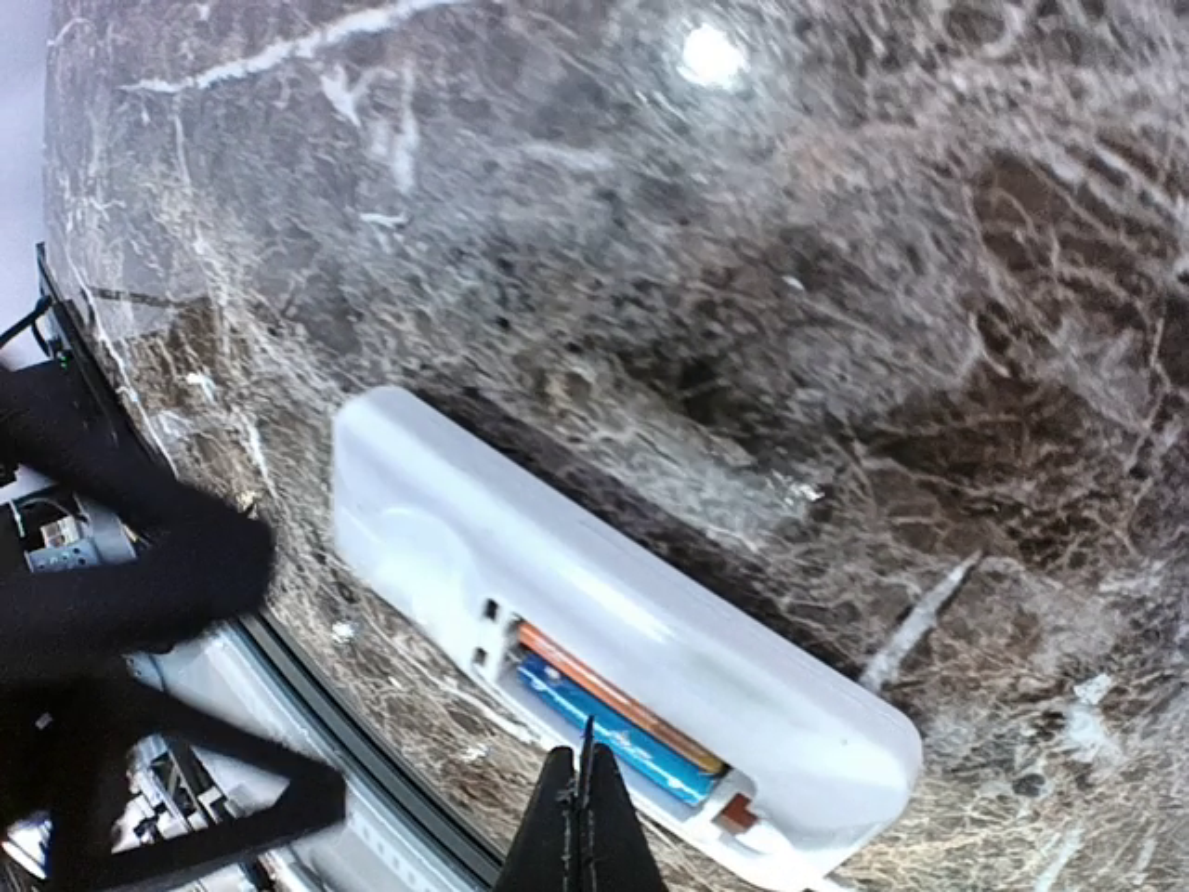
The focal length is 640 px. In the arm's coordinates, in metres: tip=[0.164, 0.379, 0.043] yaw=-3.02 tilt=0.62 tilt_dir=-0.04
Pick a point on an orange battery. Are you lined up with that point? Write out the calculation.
Orange battery: pixel (530, 636)
Spot straight below the gripper: (620, 727)
Offset right in the picture ≈ -0.020 m
Offset up in the picture ≈ 0.012 m
Picture right, in the arm's axes = (cos(yaw), sin(yaw)) = (cos(-3.02), sin(-3.02)) = (-0.993, -0.121)
Picture up, in the arm's axes = (-sin(yaw), cos(yaw)) = (0.121, -0.993)
Move = offset right × picture right + offset up × picture up = -0.020 × (-0.993, -0.121) + 0.012 × (0.121, -0.993) = (0.021, -0.009) m
Target = tip + move = (0.164, 0.379) + (0.021, -0.009) = (0.185, 0.370) m
Distance to move = √(0.021² + (-0.009)²) = 0.023 m
Lined up (within 0.02 m)? 0.023 ≥ 0.02, so no
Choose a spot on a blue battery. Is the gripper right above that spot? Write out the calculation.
Blue battery: pixel (634, 744)
Spot straight below the gripper: (620, 727)
Offset right in the picture ≈ 0.003 m
Offset up in the picture ≈ -0.001 m
Picture right, in the arm's axes = (cos(yaw), sin(yaw)) = (cos(-3.02), sin(-3.02)) = (-0.993, -0.121)
Picture up, in the arm's axes = (-sin(yaw), cos(yaw)) = (0.121, -0.993)
Move = offset right × picture right + offset up × picture up = 0.003 × (-0.993, -0.121) + (-0.001) × (0.121, -0.993) = (-0.003, 0.001) m
Target = tip + move = (0.164, 0.379) + (-0.003, 0.001) = (0.161, 0.380) m
Distance to move = √((-0.003)² + 0.001²) = 0.003 m
Lined up (within 0.02 m)? 0.003 < 0.02, so yes
